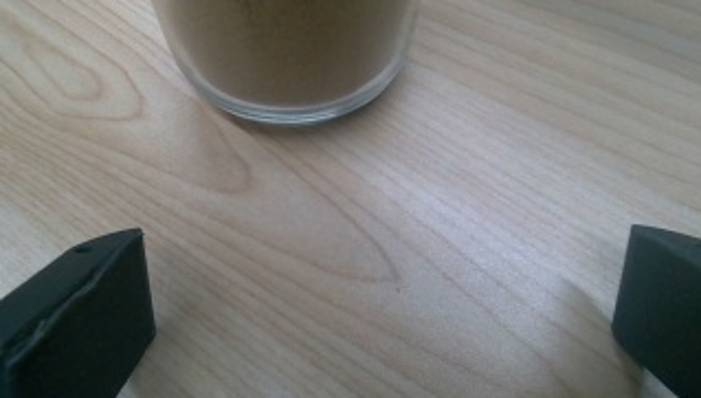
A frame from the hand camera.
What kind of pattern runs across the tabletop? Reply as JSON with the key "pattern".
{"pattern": "wood grain"}
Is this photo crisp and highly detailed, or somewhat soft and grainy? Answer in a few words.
Somewhat soft and grainy
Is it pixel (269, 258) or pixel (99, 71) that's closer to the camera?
pixel (269, 258)
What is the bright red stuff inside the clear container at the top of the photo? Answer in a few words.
It's brown, not bright red.
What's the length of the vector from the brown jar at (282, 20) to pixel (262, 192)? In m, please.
about 0.035 m
